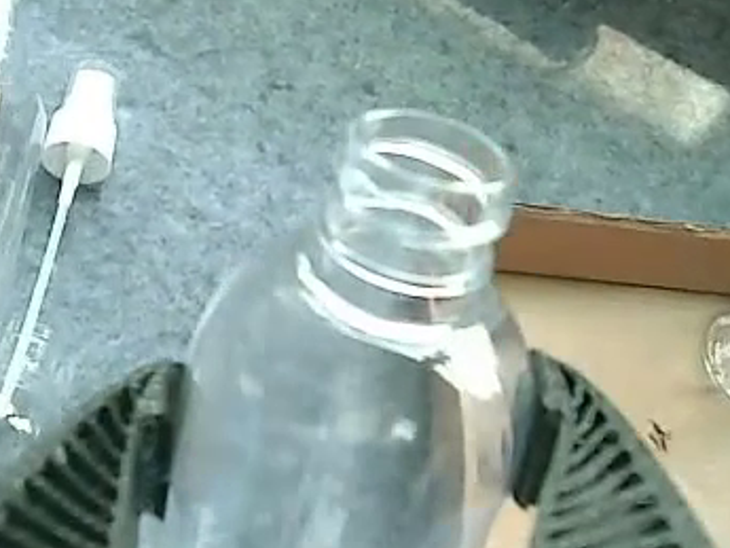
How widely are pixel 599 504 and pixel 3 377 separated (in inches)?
9.11

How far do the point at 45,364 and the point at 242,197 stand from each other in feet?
0.289

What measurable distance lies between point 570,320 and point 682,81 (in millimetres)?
131

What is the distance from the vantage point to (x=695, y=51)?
41.7 cm

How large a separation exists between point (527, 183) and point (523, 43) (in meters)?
0.067

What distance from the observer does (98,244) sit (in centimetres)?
31.6

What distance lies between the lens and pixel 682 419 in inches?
13.51

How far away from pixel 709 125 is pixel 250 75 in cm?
19.3

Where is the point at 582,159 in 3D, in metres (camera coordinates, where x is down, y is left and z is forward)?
(-0.046, -0.086, 0.380)

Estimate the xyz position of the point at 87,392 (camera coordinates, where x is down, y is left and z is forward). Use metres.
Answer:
(0.037, 0.086, 0.296)

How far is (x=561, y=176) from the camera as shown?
0.374 m

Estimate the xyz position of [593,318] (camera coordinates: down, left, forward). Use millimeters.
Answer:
(16, -82, 351)

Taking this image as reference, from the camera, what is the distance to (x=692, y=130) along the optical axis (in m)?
0.400

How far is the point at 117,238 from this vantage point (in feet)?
1.044

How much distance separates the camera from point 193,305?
1.038ft

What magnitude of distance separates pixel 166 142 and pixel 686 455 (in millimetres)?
211

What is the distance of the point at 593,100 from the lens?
0.393 meters

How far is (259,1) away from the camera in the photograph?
0.371 m
